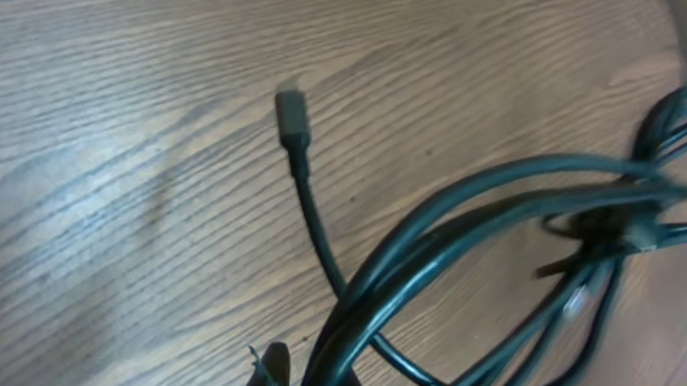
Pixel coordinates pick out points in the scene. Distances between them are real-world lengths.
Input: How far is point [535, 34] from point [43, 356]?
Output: around 533 mm
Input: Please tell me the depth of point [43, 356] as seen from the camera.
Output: around 227 mm
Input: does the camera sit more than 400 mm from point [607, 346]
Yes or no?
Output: yes
